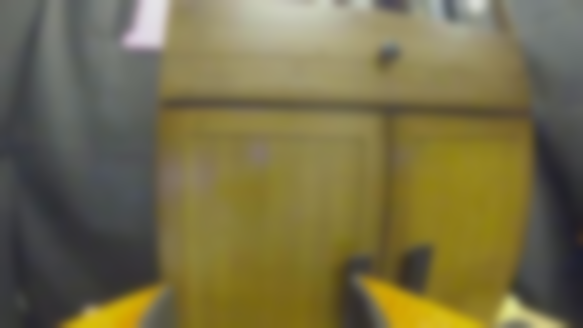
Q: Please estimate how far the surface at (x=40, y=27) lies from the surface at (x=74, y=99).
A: Close to 25.4 centimeters.
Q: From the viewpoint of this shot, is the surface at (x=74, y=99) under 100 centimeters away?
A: Yes
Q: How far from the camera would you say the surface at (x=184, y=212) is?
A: 23.8 centimeters from the camera.
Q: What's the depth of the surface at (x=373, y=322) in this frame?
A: Its depth is about 9.7 centimeters.
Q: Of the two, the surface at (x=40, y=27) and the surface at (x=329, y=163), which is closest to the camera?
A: Should be the surface at (x=329, y=163).
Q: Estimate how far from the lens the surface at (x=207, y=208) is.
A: About 24.2 centimeters.
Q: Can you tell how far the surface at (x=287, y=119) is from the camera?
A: Close to 24.8 centimeters.
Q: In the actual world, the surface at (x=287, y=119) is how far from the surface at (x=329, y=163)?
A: 5.3 centimeters
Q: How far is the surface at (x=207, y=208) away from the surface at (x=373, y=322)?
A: Close to 17.5 centimeters.
